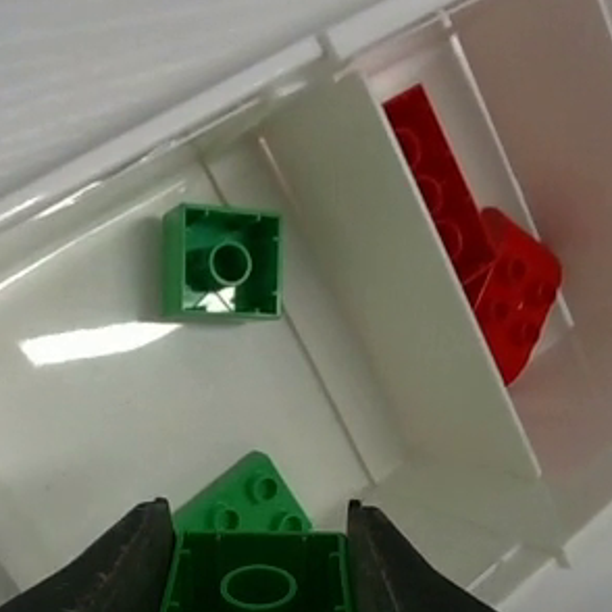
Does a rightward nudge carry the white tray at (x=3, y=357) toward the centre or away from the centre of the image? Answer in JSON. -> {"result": "toward the centre"}
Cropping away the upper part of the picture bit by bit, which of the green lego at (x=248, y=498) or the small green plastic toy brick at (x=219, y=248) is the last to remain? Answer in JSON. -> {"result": "the green lego"}
